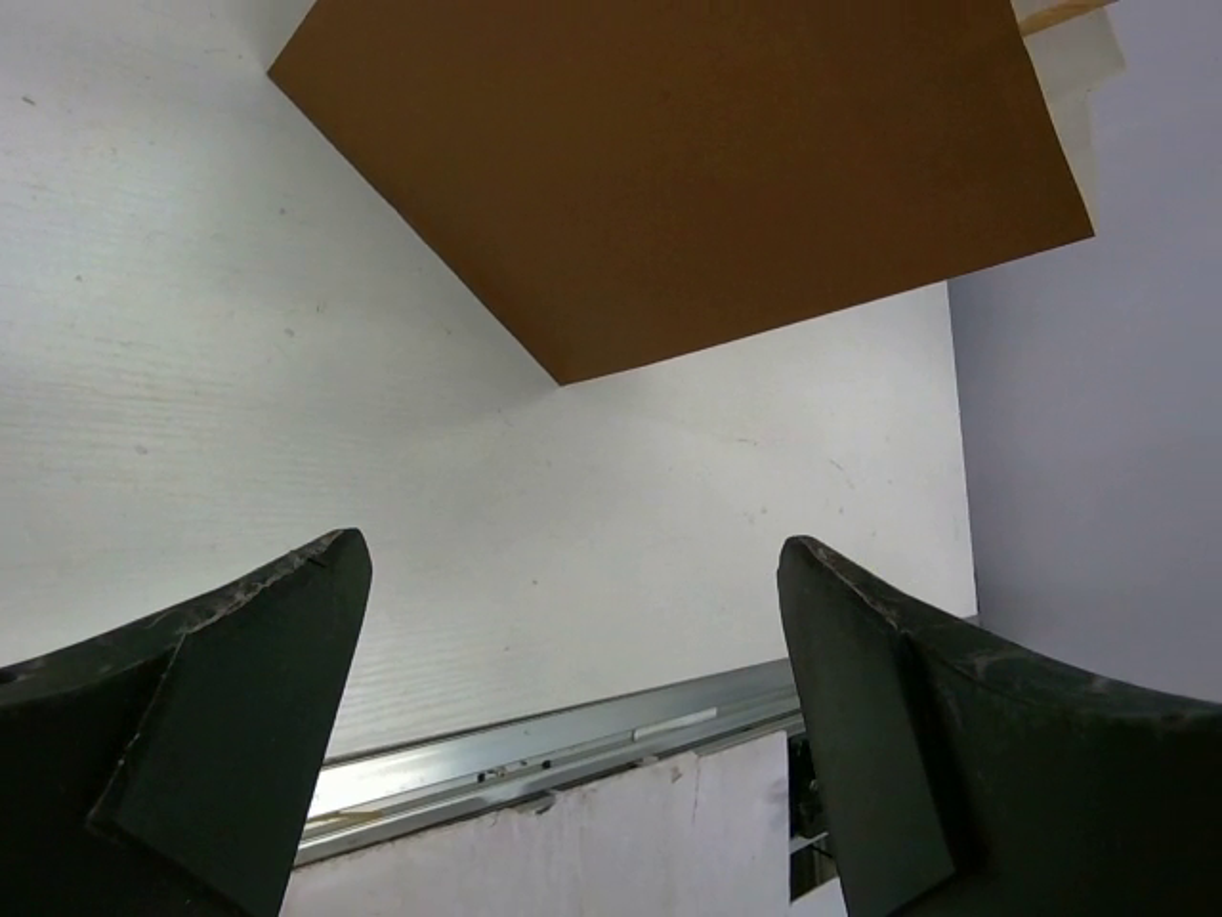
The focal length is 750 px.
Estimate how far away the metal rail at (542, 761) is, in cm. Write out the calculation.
Physical span ≈ 4.2 cm
Endpoints: (530, 718), (550, 790)
Span in pixels = √((550 - 530)² + (790 - 718)²) = 75 px
Distance = focal length × physical span / span in pixels = 750 × 4.2 / 75 = 42.0 cm
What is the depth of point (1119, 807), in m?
0.053
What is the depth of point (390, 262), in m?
0.369
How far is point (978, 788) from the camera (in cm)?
7.0
